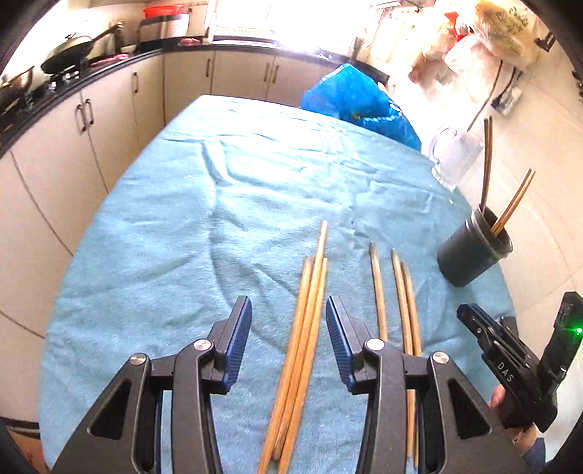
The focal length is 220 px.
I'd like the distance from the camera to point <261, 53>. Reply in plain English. Its depth is about 96.0 centimeters.
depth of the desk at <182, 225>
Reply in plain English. Roughly 20.8 centimeters.
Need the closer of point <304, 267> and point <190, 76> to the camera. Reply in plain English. Point <304, 267> is closest.
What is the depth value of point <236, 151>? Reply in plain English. Close to 30.4 centimeters.
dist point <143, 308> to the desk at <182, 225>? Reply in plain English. I get 9.3 centimeters.
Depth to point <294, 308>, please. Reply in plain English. Approximately 18.9 centimeters.
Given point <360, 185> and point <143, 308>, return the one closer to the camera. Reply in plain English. Point <143, 308> is the nearer one.
